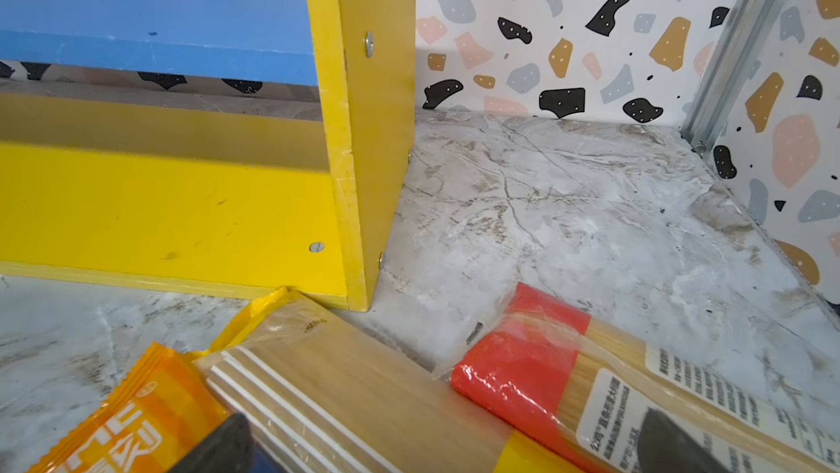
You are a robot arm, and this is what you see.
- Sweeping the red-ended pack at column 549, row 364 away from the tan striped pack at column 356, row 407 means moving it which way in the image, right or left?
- Right
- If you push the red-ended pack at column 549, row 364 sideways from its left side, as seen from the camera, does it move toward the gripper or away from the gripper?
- Away from the gripper
